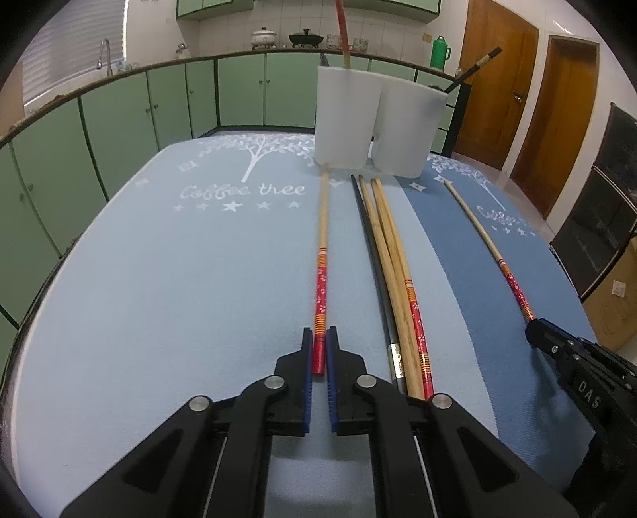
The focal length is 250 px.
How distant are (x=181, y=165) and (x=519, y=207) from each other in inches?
92.15

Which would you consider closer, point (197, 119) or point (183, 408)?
point (183, 408)

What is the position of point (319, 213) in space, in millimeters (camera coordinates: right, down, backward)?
(1, -50, -208)

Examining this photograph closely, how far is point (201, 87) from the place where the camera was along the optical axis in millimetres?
1411

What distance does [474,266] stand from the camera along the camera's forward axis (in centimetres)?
18.5

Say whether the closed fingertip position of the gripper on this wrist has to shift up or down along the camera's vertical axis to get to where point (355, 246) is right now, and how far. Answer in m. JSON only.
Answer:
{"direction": "up", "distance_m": 0.054}

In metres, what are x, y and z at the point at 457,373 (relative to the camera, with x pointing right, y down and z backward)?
(0.084, 0.062, -0.121)

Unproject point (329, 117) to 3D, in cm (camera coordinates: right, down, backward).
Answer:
(1.2, -16.9, -23.0)

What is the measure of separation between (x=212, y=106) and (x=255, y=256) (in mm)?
2297

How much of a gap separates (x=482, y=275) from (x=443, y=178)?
0.19 meters

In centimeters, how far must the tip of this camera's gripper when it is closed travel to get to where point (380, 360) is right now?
3.8

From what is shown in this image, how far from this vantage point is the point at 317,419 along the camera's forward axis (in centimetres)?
10.3

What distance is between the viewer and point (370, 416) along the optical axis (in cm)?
6.4

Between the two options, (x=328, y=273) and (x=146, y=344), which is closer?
(x=146, y=344)

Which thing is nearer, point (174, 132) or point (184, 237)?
point (184, 237)

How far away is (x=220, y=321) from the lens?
0.439 feet

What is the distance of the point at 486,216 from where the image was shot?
24.8 cm

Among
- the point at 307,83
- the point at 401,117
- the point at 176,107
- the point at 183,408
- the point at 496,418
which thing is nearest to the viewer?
the point at 183,408

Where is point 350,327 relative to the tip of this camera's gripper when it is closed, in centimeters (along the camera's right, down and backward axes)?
(1.9, -0.2, -0.9)

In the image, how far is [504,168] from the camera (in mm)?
2085

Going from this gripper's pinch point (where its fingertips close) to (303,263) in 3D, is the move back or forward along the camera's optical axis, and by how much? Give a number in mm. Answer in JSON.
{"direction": "forward", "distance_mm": 39}

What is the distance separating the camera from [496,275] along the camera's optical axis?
0.592ft

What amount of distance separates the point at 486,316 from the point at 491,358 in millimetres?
35

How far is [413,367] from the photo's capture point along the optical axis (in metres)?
0.12

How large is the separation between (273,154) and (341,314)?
9.66 inches

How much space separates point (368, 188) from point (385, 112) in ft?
0.31

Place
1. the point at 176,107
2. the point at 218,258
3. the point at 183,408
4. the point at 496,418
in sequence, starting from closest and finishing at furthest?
the point at 183,408 < the point at 496,418 < the point at 218,258 < the point at 176,107
